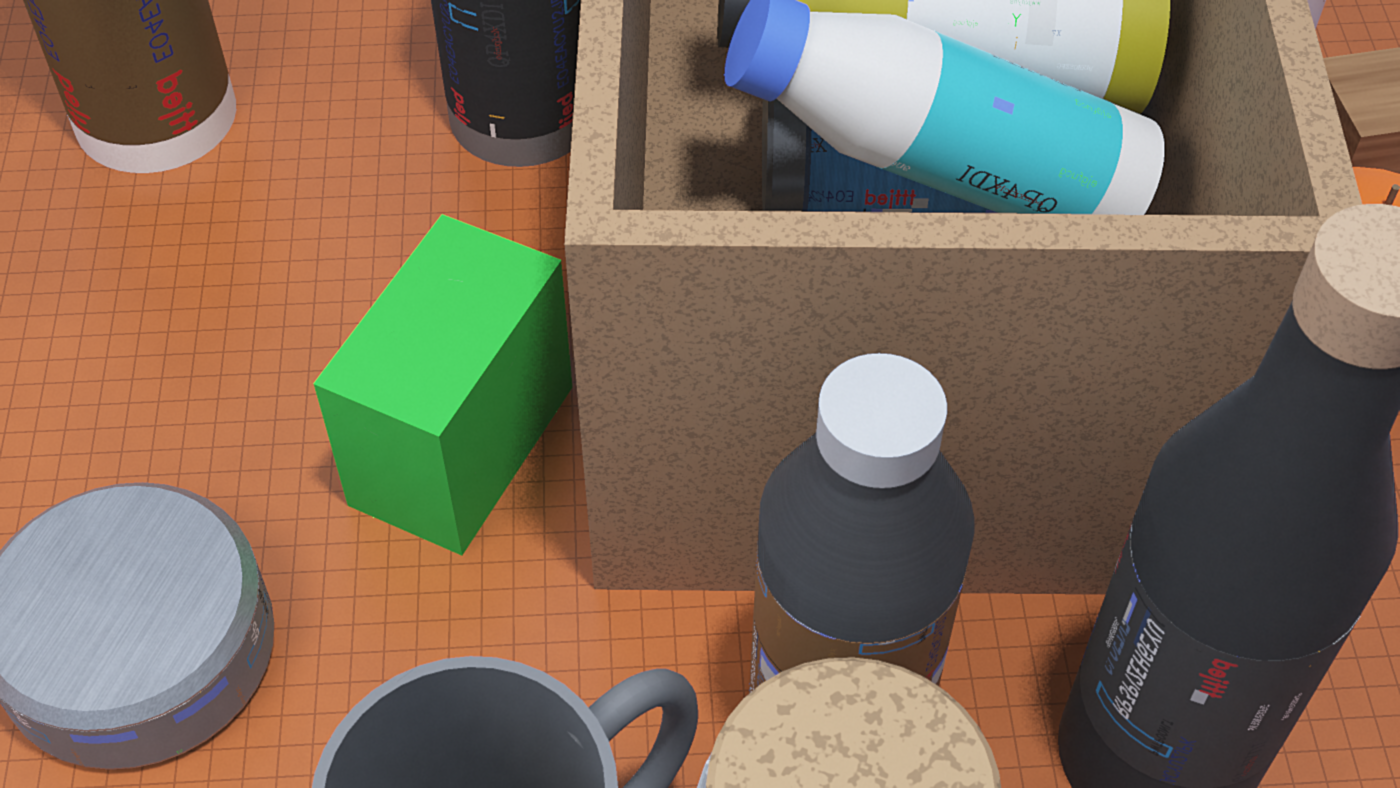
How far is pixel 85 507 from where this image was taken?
569mm

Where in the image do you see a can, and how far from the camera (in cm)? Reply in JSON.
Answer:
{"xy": [130, 625], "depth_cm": 54.5}

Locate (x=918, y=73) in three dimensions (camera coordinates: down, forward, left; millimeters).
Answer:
(-93, 532, -63)

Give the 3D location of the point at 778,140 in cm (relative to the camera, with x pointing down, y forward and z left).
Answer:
(-8.6, 62.5, -2.7)

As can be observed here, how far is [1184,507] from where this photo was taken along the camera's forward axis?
1.429ft

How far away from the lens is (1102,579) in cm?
58.4

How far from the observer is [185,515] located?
567 mm

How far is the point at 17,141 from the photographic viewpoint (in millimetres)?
708

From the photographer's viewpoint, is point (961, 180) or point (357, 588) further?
point (357, 588)

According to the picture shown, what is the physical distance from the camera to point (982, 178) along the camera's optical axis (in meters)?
0.55

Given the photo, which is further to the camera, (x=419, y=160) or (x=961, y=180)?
(x=419, y=160)

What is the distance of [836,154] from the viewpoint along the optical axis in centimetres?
62.4

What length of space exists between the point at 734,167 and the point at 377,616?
0.22 metres

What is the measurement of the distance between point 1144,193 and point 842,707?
0.20 m

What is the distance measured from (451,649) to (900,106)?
0.715ft

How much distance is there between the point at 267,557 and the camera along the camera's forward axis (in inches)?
23.59

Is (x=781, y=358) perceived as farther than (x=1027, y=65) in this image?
No

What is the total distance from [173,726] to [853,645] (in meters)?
0.21
